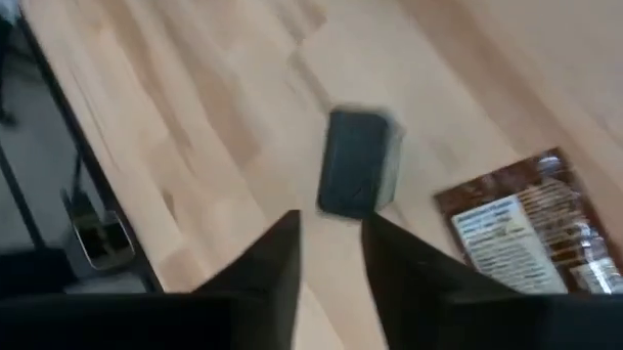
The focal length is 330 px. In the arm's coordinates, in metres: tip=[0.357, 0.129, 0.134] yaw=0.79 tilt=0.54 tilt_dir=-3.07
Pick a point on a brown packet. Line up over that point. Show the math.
Brown packet: pixel (522, 218)
Going straight down, the gripper lands at: (374, 202)
Error right in the image ~ 0.077 m
Error up in the image ~ -0.015 m
Image right, in the arm's axes = (cos(yaw), sin(yaw)) = (cos(0.79), sin(0.79)) = (0.704, 0.710)
Image up, in the arm's axes = (-sin(yaw), cos(yaw)) = (-0.710, 0.704)
Move = error right * image right + error up * image up = 0.077 * (0.704, 0.710) + (-0.015) * (-0.710, 0.704) = (0.065, 0.044) m
New position = tip + move = (0.357, 0.129) + (0.065, 0.044) = (0.422, 0.173) m
Length of the move = sqrt(0.065**2 + 0.044**2) = 0.078 m
Lined up to begin with (within 0.02 m)? 0.078 >= 0.02, so no
